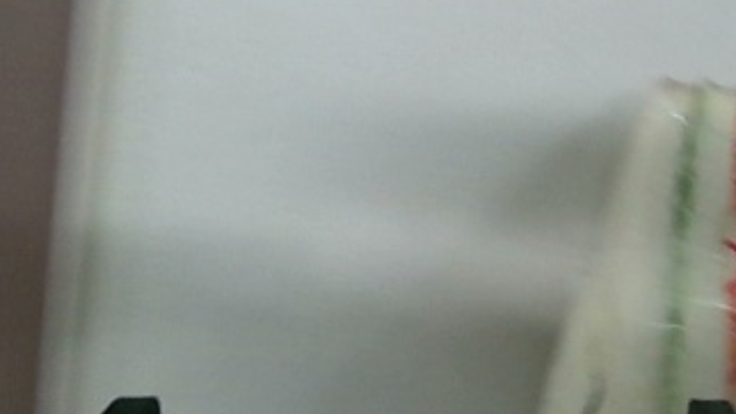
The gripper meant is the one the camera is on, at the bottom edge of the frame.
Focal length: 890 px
Q1. I need the distance from the fingertips to the tray seen at (334, 28). [centimetres] Number only.
A1. 14.4

Q2. Tell me how far the end effector's fingertips are from the sandwich seen at (696, 300). [centimetres] Number only.
A2. 7.4

